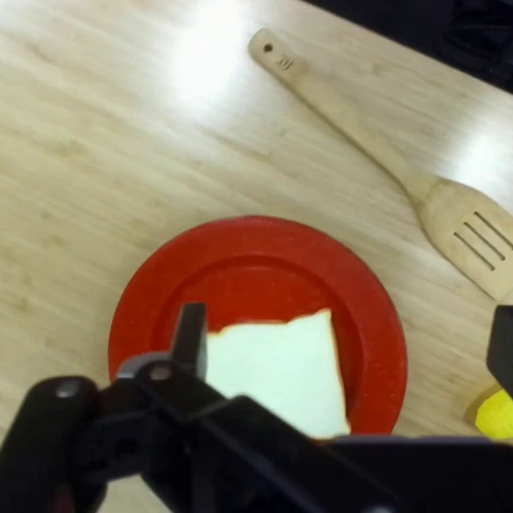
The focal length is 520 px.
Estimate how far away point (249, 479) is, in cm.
8.4
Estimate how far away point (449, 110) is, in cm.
43.3
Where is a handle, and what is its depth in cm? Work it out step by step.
Pixel: (285, 65)
Endpoints: (254, 35), (428, 192)
Span in the image = sqrt((428 - 254)**2 + (192 - 35)**2) = 234 px
Actual span ~ 19.6 cm
Depth = focal length * actual span / span in the image = 520 * 19.6 / 234 = 43.6 cm
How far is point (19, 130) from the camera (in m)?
0.478
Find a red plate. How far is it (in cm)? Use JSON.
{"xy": [259, 266], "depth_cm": 45.4}
